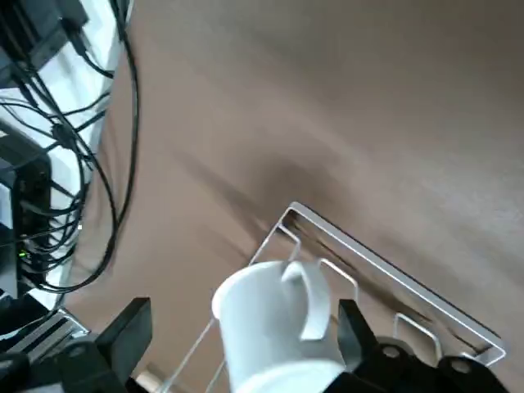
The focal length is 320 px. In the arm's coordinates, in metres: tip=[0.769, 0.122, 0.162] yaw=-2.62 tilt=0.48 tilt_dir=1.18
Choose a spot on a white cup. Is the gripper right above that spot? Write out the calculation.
White cup: at (272, 307)
Where the gripper would land: (321, 194)
Gap right in the picture: about 0.007 m, after correcting for the viewing angle (in raw pixels, the point is left of the landing spot)
Gap up in the picture: about -0.017 m
Picture right, in the arm's axes = (cos(yaw), sin(yaw)) = (cos(-2.62), sin(-2.62)) = (-0.867, -0.498)
Picture up, in the arm's axes = (-sin(yaw), cos(yaw)) = (0.498, -0.867)
Move = gap right * picture right + gap up * picture up = 0.007 * (-0.867, -0.498) + (-0.017) * (0.498, -0.867) = (-0.015, 0.011) m
Target = tip + move = (0.769, 0.122) + (-0.015, 0.011) = (0.754, 0.133) m
Distance to move = sqrt((-0.015)^2 + 0.011^2) = 0.019 m
Lined up (within 0.02 m)? 0.019 < 0.02, so yes
